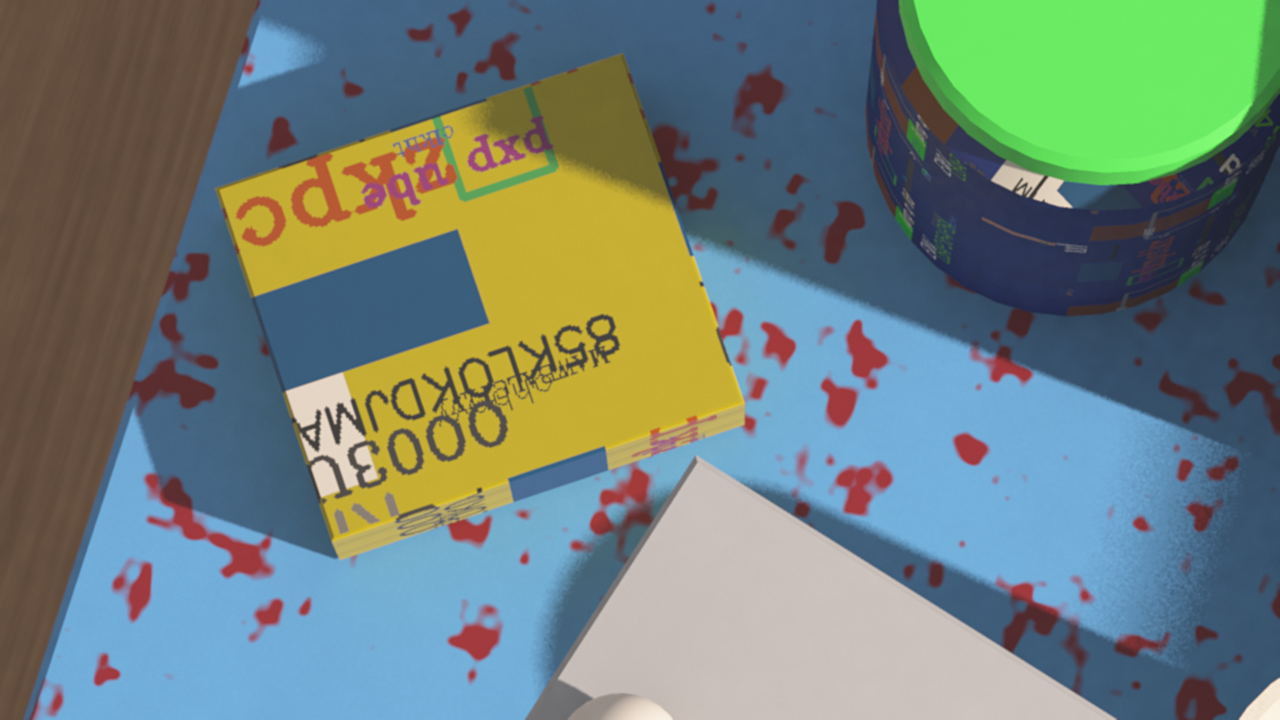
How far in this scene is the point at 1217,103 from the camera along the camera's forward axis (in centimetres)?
105.9

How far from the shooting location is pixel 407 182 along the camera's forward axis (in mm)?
1165

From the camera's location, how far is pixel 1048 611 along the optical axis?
1.174 metres

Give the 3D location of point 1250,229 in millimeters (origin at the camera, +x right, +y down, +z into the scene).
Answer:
(128, -27, 1188)

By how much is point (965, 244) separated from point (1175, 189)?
0.077 metres

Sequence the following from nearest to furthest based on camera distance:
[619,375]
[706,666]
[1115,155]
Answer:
[706,666], [1115,155], [619,375]

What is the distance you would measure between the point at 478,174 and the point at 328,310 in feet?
0.137

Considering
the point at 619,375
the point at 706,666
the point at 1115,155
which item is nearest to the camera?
the point at 706,666

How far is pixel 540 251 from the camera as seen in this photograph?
1.162m

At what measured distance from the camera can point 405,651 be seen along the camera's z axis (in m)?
1.175

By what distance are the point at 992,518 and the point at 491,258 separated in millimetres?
118

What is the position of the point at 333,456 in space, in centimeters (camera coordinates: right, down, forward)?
(-6.2, 2.0, 115.5)

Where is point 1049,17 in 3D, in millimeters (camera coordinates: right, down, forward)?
(77, -64, 1062)

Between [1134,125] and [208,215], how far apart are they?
227mm

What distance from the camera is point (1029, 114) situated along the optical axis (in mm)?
1059

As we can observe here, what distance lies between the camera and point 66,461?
1.813 metres

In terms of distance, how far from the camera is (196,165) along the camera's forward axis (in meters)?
1.830

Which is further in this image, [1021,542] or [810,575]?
[1021,542]

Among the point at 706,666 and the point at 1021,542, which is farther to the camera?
the point at 1021,542

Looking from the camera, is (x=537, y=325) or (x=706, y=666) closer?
(x=706, y=666)

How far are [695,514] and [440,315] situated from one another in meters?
0.274

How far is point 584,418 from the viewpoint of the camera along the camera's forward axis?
1156 millimetres

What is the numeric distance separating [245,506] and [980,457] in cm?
15.3
